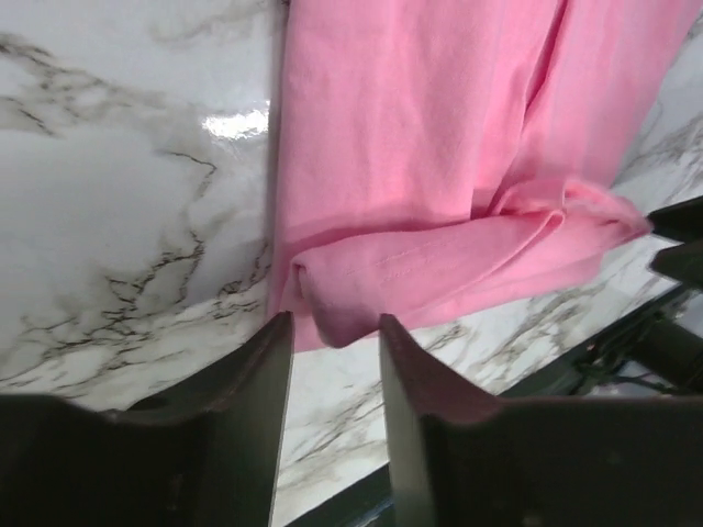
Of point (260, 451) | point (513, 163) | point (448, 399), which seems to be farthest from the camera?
point (513, 163)

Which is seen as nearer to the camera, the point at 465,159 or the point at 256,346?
the point at 256,346

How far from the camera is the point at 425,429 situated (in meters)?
0.06

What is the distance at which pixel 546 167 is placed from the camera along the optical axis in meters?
0.21

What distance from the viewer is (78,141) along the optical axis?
0.11 metres

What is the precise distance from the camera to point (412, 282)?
17.1cm

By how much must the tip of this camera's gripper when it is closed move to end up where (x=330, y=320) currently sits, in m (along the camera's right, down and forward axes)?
(-0.002, 0.000, 0.007)

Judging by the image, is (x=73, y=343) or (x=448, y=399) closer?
(x=448, y=399)

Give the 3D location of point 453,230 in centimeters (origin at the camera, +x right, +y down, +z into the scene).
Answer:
(4.1, -1.6, 17.9)

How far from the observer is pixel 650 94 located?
23.4 centimetres

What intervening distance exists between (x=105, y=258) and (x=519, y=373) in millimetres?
339

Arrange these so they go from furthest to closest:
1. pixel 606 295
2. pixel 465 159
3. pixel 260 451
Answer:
pixel 606 295 > pixel 465 159 > pixel 260 451

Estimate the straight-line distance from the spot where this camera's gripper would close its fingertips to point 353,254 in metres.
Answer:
0.03

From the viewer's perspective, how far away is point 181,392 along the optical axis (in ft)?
0.26

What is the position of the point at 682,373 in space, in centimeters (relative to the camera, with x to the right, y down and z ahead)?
(34.6, 11.1, 44.8)

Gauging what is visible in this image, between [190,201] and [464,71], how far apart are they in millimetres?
101

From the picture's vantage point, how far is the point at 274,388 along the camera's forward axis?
4.55 inches

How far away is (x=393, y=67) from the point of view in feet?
0.46

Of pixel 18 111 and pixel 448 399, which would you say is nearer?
pixel 448 399

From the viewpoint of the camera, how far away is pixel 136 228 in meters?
0.13

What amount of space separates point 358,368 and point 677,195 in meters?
0.32

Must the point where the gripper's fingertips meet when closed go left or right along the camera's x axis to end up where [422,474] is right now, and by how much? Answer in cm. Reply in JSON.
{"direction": "right", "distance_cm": 1.6}

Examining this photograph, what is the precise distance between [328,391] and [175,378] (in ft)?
0.28

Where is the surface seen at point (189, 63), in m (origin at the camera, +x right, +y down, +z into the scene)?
(-0.044, -0.055, 0.114)

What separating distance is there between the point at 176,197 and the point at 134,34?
44 mm

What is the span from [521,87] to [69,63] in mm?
156

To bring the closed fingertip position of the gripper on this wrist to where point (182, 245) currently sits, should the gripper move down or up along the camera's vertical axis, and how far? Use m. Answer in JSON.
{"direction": "up", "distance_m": 0.026}
